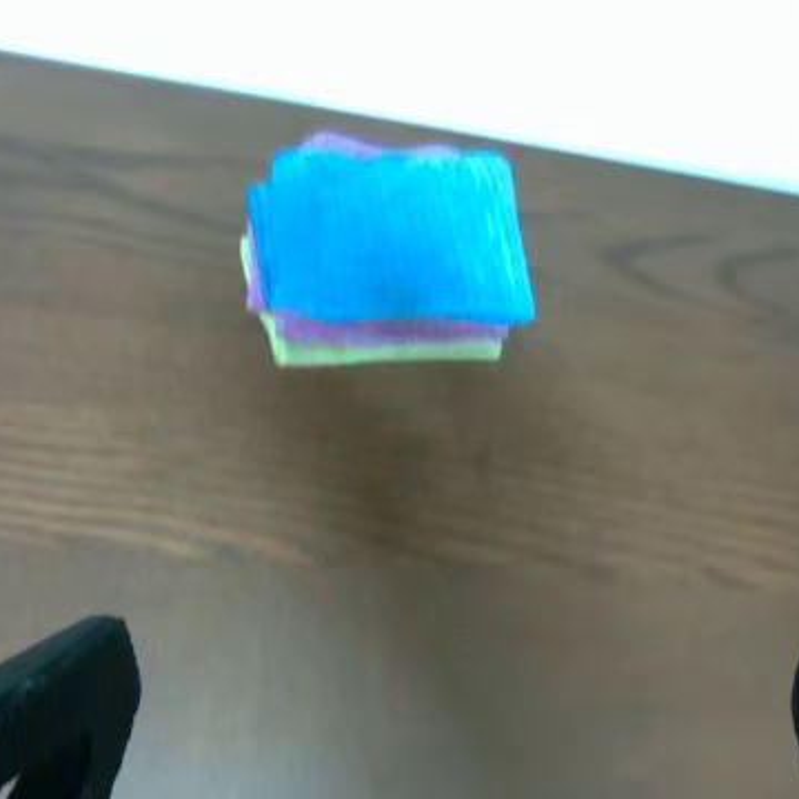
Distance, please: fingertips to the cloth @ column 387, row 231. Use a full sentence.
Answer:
From the fingertips, the distance to the cloth @ column 387, row 231 comes to 35.8 centimetres.
